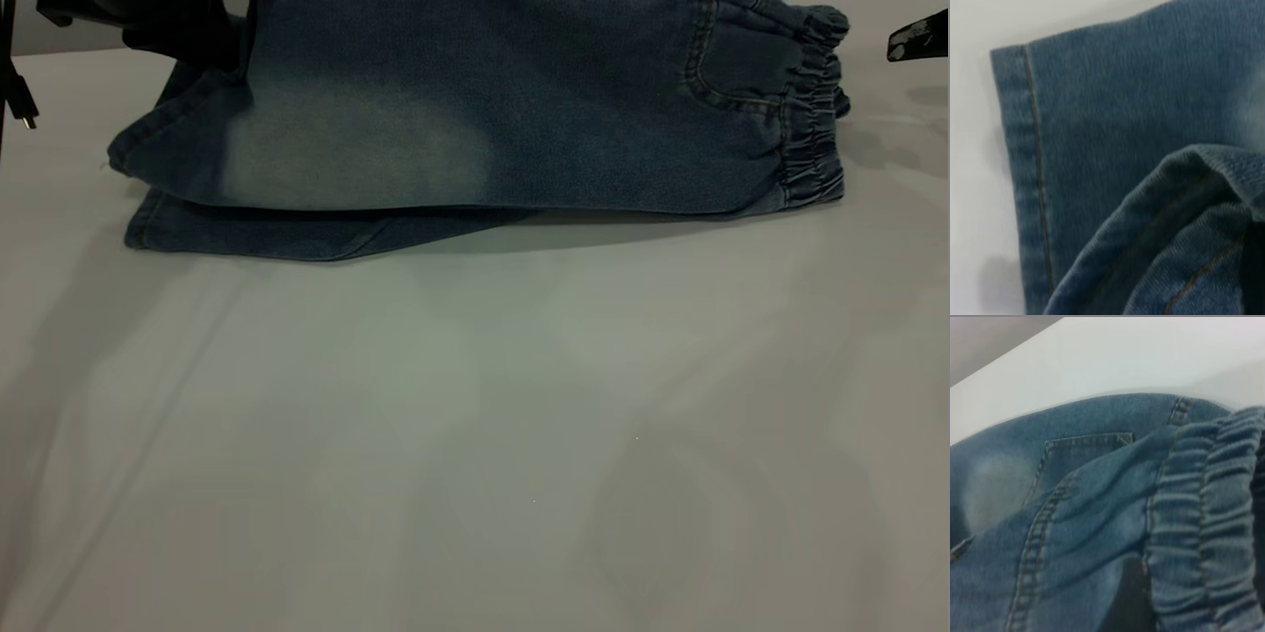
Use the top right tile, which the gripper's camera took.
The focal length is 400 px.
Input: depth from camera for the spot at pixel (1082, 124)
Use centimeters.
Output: 19.6 centimeters.
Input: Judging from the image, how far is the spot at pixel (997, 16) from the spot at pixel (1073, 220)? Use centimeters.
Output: 11.0 centimeters.
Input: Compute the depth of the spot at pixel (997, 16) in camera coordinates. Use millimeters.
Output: 210 millimeters.
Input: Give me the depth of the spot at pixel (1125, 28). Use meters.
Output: 0.202 meters.
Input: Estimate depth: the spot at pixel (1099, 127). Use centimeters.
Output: 19.6 centimeters.
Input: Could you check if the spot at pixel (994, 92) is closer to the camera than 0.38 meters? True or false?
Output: True.
